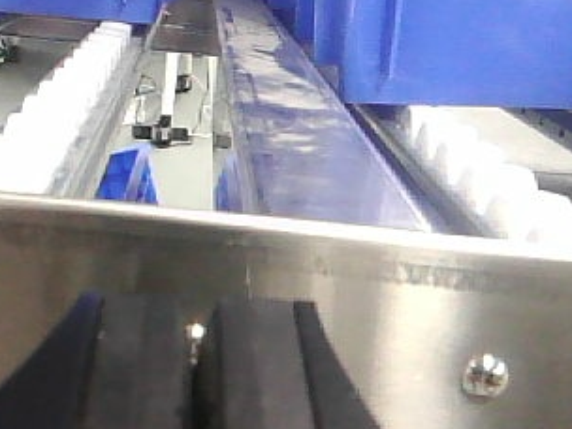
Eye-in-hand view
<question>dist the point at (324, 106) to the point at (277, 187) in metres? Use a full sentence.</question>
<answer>Going straight from the point at (324, 106) to the point at (277, 187) covers 0.098 m.</answer>
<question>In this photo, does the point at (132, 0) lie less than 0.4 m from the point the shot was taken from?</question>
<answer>nope</answer>
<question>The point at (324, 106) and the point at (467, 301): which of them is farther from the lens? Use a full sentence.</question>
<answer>Between the point at (324, 106) and the point at (467, 301), the one lying at greater depth is the point at (324, 106).</answer>
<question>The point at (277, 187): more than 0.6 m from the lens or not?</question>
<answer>nope</answer>
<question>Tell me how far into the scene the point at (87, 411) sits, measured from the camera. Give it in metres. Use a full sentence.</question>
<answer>The z-distance from the camera to the point at (87, 411) is 0.087 m.</answer>
